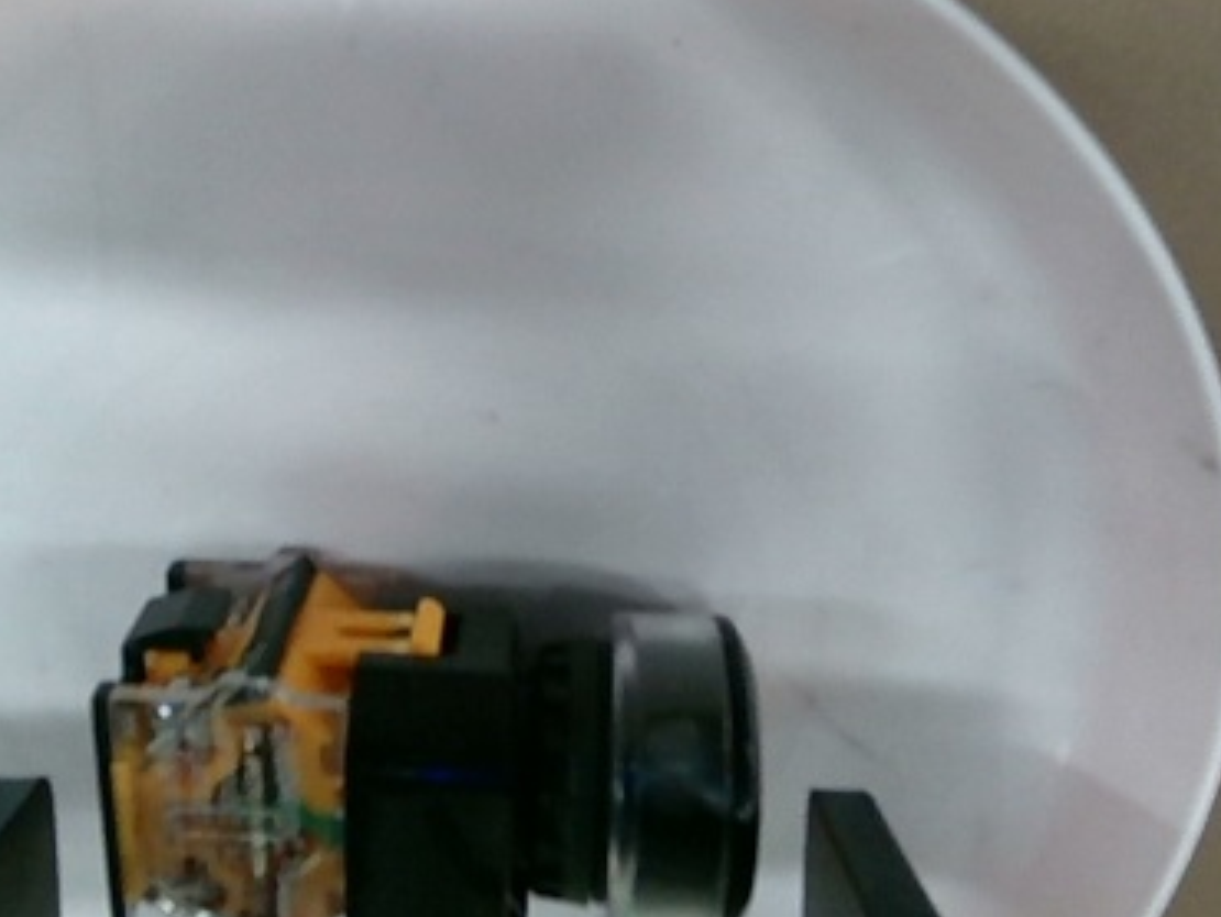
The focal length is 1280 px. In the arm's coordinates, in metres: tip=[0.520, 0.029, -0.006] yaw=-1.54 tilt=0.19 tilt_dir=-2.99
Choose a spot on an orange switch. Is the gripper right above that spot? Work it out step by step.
Orange switch: pixel (414, 796)
Where the gripper would land: (442, 819)
Gap right in the image: about -0.001 m
Gap up in the image: about 0.025 m
Image right, in the arm's axes = (cos(yaw), sin(yaw)) = (cos(-1.54), sin(-1.54)) = (0.031, -1.000)
Image up, in the arm's axes = (-sin(yaw), cos(yaw)) = (1.000, 0.031)
Move = gap right * image right + gap up * image up = -0.001 * (0.031, -1.000) + 0.025 * (1.000, 0.031) = (0.025, 0.002) m
New position = tip + move = (0.520, 0.029) + (0.025, 0.002) = (0.545, 0.031) m
Distance to move = sqrt(0.025^2 + 0.002^2) = 0.025 m
Lined up (within 0.02 m)? 0.025 >= 0.02, so no
